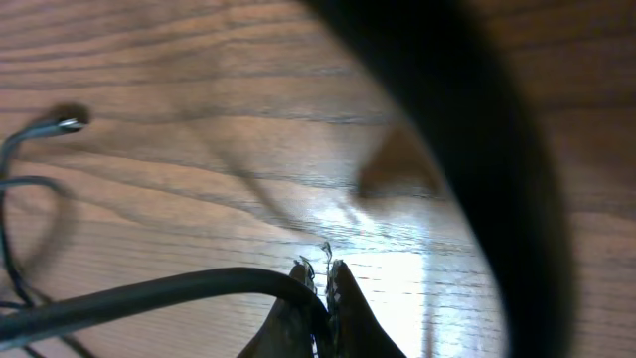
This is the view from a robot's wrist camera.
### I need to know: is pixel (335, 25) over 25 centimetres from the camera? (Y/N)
N.

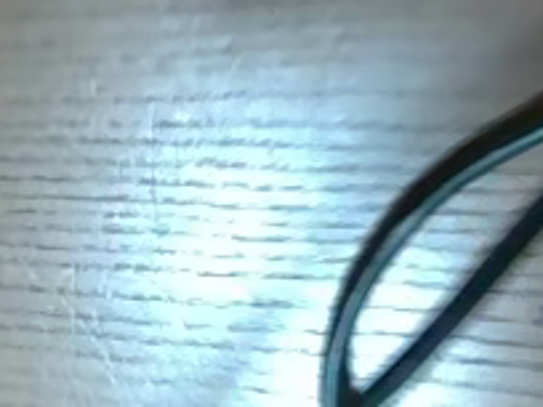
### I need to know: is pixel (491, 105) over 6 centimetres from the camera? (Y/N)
Y.

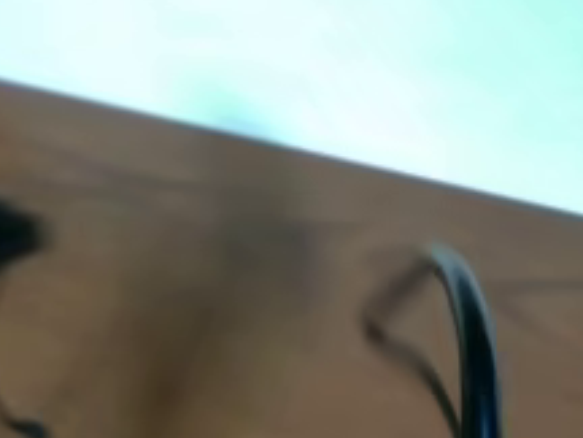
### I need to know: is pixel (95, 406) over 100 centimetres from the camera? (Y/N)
N.

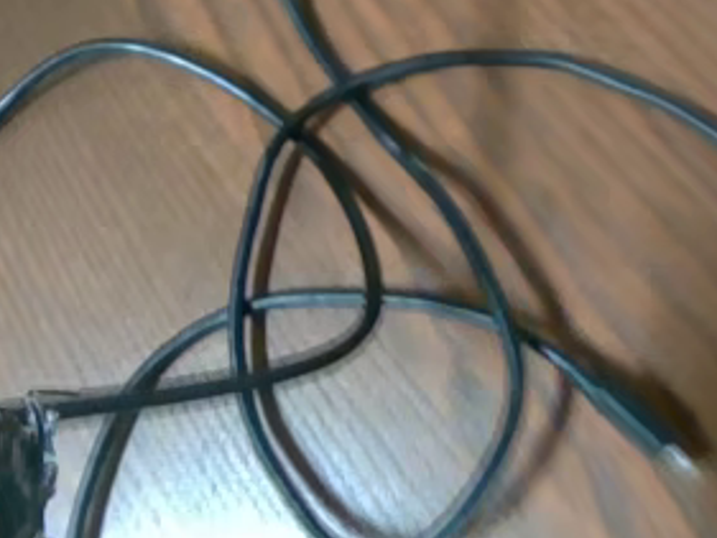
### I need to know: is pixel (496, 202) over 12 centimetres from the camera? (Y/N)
Y.

